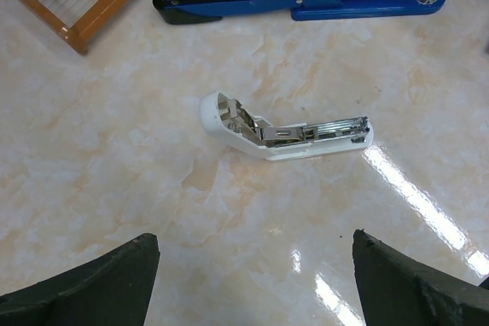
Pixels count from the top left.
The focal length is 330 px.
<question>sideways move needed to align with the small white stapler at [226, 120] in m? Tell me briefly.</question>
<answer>Probably 0.018 metres left.</answer>
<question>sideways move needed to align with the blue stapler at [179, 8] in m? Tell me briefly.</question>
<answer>Probably 0.074 metres left.</answer>
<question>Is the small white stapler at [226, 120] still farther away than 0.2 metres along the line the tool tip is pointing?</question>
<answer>No.</answer>
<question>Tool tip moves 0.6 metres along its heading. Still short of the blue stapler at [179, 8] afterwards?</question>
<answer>No.</answer>
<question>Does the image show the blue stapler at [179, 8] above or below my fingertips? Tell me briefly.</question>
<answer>The blue stapler at [179, 8] appears above the fingertips in the image.</answer>
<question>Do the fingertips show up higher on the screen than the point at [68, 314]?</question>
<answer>Yes.</answer>
